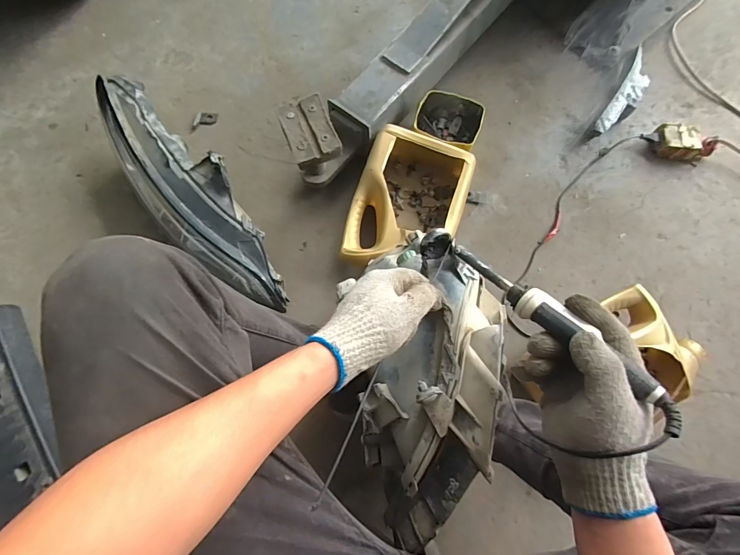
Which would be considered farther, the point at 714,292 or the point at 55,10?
the point at 55,10

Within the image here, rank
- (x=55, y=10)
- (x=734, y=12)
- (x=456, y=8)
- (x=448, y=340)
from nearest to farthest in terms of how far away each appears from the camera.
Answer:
(x=448, y=340), (x=456, y=8), (x=55, y=10), (x=734, y=12)

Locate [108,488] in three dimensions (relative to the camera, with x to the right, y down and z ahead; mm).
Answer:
(-147, 118, 202)

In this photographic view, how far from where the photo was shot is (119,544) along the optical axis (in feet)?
0.632

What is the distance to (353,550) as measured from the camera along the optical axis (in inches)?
11.86

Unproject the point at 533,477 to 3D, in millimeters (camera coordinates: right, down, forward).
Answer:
(208, 255, 467)

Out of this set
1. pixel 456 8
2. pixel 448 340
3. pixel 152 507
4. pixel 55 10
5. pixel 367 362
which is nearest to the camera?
pixel 152 507

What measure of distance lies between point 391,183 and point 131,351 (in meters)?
0.632

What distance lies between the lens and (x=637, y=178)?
84.5 centimetres

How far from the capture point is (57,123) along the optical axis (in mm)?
806

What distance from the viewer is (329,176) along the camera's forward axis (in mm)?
749

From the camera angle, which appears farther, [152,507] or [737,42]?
[737,42]

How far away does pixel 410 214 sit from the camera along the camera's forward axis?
0.780 meters

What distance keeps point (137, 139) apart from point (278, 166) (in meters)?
0.271

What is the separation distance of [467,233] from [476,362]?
0.441m

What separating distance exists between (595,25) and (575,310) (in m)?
0.970

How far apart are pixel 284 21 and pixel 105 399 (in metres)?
1.023

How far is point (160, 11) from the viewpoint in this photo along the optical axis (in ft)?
3.005

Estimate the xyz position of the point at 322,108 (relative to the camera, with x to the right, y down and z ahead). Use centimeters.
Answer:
(-8.4, -29.6, 64.5)

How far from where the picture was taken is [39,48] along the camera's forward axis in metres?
0.885

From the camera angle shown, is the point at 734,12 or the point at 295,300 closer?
the point at 295,300

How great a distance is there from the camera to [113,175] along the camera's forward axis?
0.791 metres

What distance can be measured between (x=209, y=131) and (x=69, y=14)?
0.523 metres
